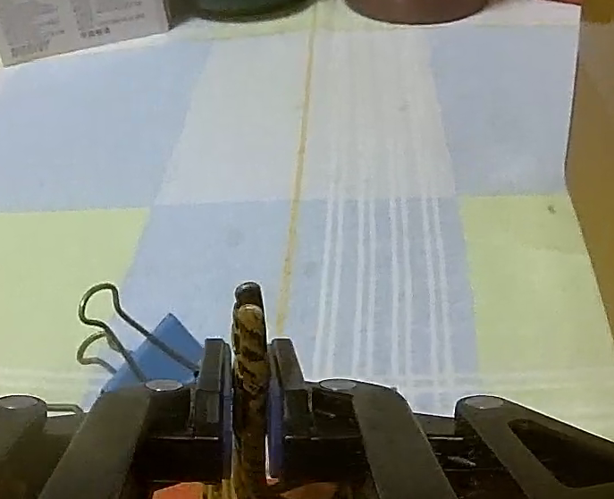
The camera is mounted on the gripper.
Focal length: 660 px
(1) What's the camera depth reading for the spot at pixel [396, 4]?
(A) 42.2 cm (B) 28.0 cm
Solution: (A)
(2) Depth comparison between the spot at pixel [544, 391] and the spot at pixel [386, 481]: which is farther?
(A) the spot at pixel [386, 481] (B) the spot at pixel [544, 391]
Solution: (B)
(3) How far do you reckon the spot at pixel [415, 139] is from the spot at pixel [387, 171]?
(A) 1.5 cm (B) 3.1 cm
Solution: (B)
(4) Checking: how far is the spot at pixel [387, 171] from my camera right now?
(A) 32.1 cm (B) 17.4 cm (C) 9.4 cm (D) 5.1 cm
Solution: (A)
